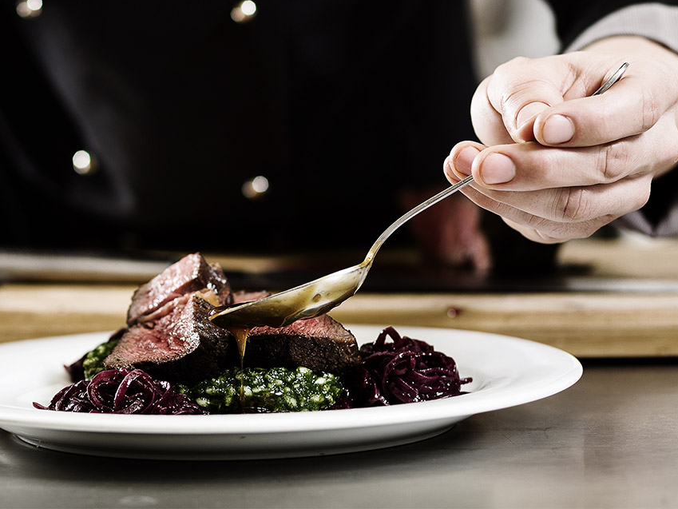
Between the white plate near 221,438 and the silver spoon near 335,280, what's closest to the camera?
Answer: The white plate
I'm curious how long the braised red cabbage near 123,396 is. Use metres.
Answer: 0.073 metres
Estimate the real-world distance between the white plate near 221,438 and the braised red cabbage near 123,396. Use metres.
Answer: 0.074 metres
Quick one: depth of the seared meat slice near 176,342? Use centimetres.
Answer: 61.2 centimetres
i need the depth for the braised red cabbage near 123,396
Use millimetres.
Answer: 603 millimetres
